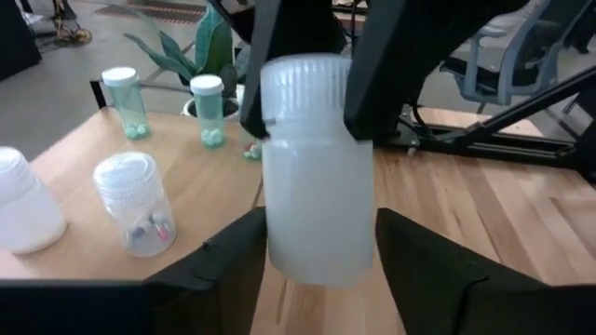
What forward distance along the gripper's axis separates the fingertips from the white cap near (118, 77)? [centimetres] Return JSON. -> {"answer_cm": 17}
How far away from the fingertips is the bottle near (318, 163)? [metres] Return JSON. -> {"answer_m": 0.03}
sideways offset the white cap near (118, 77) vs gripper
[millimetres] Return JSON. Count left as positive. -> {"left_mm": 168}
